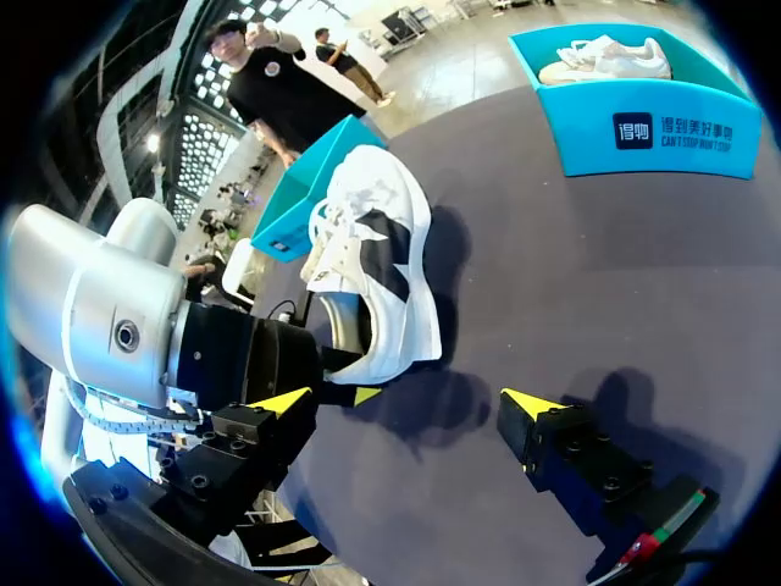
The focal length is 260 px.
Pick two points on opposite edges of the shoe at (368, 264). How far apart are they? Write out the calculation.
Physical size ≈ 12.7 cm
Endpoints: (302, 270), (421, 260)
Size in pixels = √((421 - 302)² + (270 - 260)²) = 119 px
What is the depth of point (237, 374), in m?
0.134
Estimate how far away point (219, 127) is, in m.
4.271
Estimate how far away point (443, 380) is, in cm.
29.6
